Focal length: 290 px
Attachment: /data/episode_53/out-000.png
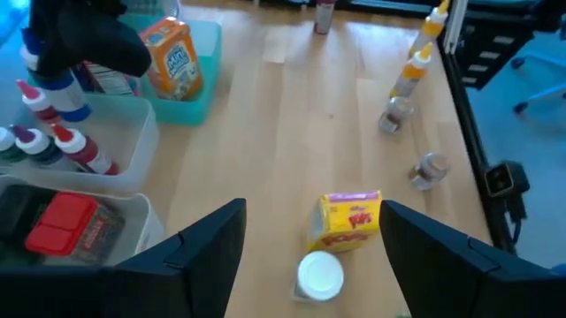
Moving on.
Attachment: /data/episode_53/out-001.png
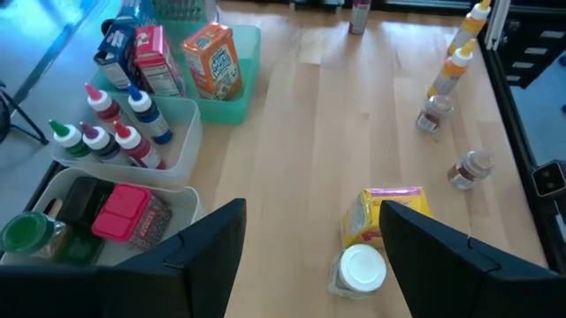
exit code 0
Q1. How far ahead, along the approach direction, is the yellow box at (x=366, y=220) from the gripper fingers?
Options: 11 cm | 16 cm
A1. 16 cm

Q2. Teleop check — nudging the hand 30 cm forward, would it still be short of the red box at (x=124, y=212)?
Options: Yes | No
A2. No

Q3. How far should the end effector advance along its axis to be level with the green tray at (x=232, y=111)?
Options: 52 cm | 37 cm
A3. 37 cm

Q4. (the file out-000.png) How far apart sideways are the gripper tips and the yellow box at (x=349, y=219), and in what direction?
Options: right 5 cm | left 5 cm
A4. right 5 cm

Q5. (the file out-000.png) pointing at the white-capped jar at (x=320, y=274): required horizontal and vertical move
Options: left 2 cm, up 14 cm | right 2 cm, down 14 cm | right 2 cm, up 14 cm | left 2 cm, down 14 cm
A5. right 2 cm, down 14 cm

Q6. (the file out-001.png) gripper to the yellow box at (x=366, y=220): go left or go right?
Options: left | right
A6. right

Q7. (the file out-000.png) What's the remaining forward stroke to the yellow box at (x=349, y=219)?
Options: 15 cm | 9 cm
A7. 15 cm

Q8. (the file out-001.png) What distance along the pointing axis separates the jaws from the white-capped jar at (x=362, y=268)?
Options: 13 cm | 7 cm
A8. 13 cm

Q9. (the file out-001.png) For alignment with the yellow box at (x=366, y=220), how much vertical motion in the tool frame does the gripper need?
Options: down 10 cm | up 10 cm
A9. down 10 cm

